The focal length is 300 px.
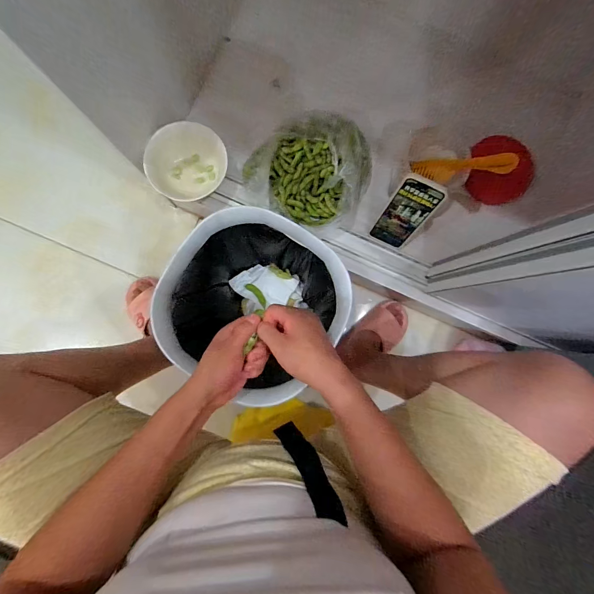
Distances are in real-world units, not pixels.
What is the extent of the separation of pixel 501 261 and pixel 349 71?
21.51 inches

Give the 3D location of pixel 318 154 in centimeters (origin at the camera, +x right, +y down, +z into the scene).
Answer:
(4.3, -28.4, 58.8)

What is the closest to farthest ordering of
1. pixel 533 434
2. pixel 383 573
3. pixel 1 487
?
1. pixel 383 573
2. pixel 1 487
3. pixel 533 434

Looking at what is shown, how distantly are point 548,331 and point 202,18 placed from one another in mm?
928

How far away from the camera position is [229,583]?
0.728 feet

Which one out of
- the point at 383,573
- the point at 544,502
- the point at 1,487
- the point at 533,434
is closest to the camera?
the point at 383,573

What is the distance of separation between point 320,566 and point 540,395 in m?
0.289

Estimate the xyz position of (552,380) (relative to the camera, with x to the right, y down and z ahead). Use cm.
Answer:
(28.4, 9.3, 32.9)

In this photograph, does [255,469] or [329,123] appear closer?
[255,469]

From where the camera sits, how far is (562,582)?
387 millimetres

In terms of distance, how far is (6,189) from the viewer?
0.858m

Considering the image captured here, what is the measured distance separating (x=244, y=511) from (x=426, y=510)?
18.7 cm

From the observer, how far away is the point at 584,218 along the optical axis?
1.042ft

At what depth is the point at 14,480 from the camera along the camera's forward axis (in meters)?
0.288

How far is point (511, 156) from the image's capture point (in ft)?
1.522

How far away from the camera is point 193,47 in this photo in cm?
56.2

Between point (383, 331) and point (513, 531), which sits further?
point (383, 331)

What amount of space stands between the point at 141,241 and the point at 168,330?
411 mm

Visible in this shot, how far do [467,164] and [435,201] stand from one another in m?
0.084

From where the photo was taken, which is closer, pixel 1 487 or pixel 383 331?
pixel 1 487

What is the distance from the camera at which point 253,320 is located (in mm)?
365

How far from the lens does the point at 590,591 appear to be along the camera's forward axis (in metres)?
0.365

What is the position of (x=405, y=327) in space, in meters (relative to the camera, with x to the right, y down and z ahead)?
(0.263, 0.074, 0.722)
